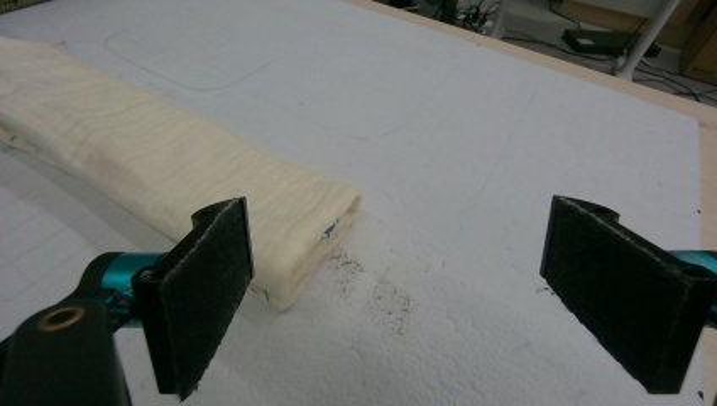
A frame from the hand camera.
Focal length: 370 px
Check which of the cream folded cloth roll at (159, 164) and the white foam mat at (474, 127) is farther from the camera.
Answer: Farther: the white foam mat
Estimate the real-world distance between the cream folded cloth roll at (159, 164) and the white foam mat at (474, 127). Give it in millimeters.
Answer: That's roughly 210 mm.
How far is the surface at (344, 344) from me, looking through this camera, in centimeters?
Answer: The surface at (344, 344) sits about 16.0 cm away.
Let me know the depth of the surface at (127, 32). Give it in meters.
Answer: Around 0.336 m.
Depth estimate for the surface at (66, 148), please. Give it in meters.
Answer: The camera is 0.205 m from the surface at (66, 148).
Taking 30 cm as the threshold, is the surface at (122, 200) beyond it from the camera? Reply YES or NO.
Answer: NO
